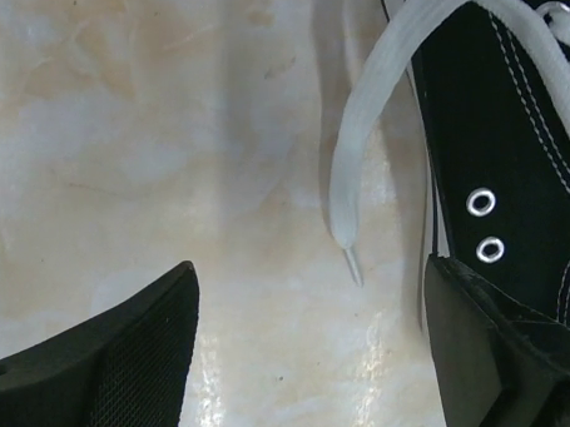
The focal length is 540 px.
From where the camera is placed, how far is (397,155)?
7.12 inches

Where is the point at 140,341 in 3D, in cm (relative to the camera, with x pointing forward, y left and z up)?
(9.8, 2.5, -2.3)

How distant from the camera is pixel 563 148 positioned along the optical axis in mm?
146

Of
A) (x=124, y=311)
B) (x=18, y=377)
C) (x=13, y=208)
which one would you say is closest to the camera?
(x=18, y=377)

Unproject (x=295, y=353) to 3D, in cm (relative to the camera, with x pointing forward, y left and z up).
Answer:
(21.4, -0.4, -5.5)

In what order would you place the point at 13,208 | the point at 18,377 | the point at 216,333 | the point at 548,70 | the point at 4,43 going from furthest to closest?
the point at 216,333 → the point at 13,208 → the point at 4,43 → the point at 548,70 → the point at 18,377

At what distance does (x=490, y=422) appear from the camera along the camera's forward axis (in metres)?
0.097

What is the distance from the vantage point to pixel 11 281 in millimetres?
181

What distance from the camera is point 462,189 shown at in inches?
6.10

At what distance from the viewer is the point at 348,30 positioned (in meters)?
0.160

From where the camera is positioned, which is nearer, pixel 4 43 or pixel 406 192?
pixel 4 43

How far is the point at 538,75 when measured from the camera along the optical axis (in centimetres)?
13.6

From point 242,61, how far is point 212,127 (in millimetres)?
22

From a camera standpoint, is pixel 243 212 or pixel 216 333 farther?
pixel 216 333

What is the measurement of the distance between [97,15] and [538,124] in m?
0.124

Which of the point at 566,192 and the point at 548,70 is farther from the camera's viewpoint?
the point at 566,192

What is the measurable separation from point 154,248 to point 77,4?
0.078 m

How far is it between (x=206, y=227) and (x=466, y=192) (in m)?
0.084

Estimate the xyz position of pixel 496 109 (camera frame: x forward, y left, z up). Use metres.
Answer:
(0.142, -0.057, 0.028)

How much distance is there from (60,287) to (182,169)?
5.8 centimetres

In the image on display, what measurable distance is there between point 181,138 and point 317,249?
62 mm

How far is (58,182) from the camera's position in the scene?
0.551ft

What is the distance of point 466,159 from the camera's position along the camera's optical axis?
0.494 feet
